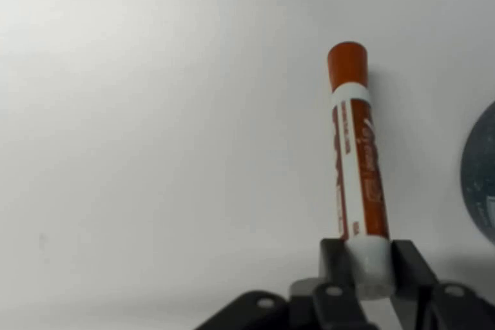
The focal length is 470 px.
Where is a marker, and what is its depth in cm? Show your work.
Pixel: (361, 202)
Opposite edges: (336, 173), (378, 168)
Size in the image = √((378 − 336)² + (173 − 168)²) = 42 px
Actual size ≈ 1.6 cm
Distance from the camera = focal length × actual size / size in the image = 470 × 1.6 / 42 = 17.9 cm
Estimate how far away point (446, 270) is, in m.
0.255
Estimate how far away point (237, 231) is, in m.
0.243
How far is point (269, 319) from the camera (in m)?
0.114
